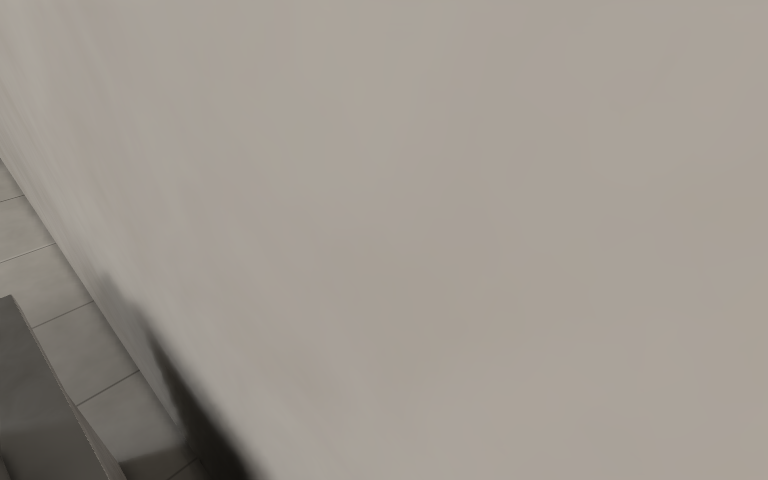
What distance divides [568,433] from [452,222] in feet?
0.299

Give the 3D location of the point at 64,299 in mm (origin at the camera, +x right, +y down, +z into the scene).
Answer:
(-1268, 236, 1662)

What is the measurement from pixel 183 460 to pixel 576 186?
1.575 meters

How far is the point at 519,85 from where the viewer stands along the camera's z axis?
0.116m

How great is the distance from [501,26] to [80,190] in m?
0.853

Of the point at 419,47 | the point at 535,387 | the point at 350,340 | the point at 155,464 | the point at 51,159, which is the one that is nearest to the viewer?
the point at 419,47

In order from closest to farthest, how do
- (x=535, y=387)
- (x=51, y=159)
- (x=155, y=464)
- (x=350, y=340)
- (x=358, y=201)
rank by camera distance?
1. (x=535, y=387)
2. (x=358, y=201)
3. (x=350, y=340)
4. (x=51, y=159)
5. (x=155, y=464)

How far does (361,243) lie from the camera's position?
0.202m

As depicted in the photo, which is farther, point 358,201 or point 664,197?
point 358,201

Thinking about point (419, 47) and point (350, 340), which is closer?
point (419, 47)

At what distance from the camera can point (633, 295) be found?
0.118 m

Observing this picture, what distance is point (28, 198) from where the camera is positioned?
6.302 ft

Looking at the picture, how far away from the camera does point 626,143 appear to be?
10.4 cm

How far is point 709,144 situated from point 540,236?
49mm

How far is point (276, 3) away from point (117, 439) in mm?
1606

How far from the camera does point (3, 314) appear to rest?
2.382ft

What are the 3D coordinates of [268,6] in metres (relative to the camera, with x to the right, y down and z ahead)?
(-0.049, -0.099, 0.177)

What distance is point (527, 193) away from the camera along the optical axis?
0.128 m

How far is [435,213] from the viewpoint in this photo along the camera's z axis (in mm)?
159

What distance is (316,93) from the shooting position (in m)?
0.179

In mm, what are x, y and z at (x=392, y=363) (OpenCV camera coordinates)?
(5, 67, 229)

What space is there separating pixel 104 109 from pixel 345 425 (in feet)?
1.258

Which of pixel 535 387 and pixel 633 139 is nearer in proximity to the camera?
pixel 633 139
